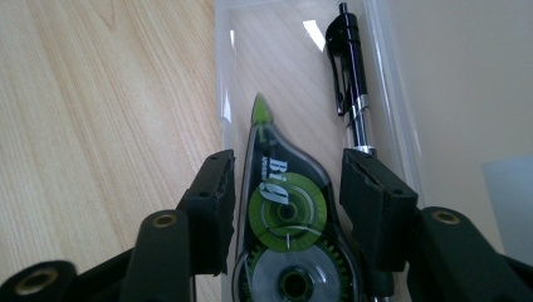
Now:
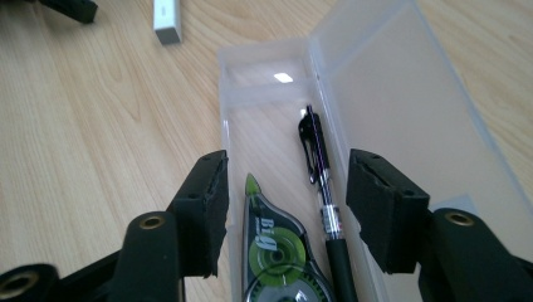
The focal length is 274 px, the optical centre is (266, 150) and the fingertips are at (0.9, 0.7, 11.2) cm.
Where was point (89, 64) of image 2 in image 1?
out of view
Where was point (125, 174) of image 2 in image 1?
[96, 97]
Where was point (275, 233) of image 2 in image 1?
[288, 181]
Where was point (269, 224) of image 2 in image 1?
[281, 168]
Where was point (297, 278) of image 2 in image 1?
[312, 244]
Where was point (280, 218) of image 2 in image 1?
[298, 160]
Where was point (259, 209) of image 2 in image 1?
[268, 146]
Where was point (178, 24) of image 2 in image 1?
out of view
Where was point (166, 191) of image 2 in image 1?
[146, 120]
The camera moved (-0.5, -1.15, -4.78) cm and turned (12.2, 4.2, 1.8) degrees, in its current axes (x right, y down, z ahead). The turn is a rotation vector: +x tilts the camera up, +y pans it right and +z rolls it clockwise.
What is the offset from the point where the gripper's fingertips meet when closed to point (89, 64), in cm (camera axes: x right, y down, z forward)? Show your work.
Match in image 1: out of view, so can't triangulate
Depth: about 24.1 cm
Right of the camera = (x - centre x) * depth / focal length = (89 - 266) * 24.1 / 274 = -15.6 cm
Down from the camera = (y - centre y) * depth / focal length = (64 - 150) * 24.1 / 274 = -7.6 cm
From the fingertips = (right, down, depth) - fingertips = (-15.6, -7.6, 24.1) - (0.9, 0.7, 11.2) = (-16.5, -8.3, 12.9) cm
Is that point where the fingertips would close? no
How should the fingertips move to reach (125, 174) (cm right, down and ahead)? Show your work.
Match in image 1: (96, 97)
Lens distortion: small
Corrected for the turn = (96, 97) rotated by (-12.2, -4.2, -1.8) degrees = (69, 161)
Parallax in x = 69 - 125 = -56 px
Pixels from centre = 69 - 266 = -197 px
Depth = (focal length * move right - pixels from centre * move ahead) / parallax = (274 * (-0.5) - (-197) * (-4.78)) / (-56) = (-137 - 941.66) / (-56) = -1078.66 / (-56) = 19.3 cm
Right of the camera = (x - centre x) * depth / focal length = (125 - 266) * 19.3 / 274 = -9.9 cm
Down from the camera = (y - centre y) * depth / focal length = (174 - 150) * 19.3 / 274 = 1.7 cm
From the fingertips = (right, down, depth) - fingertips = (-9.9, 1.7, 19.3) - (0.9, 0.7, 11.2) = (-10.8, 1.0, 8.1) cm
Is that point where the fingertips would close? no
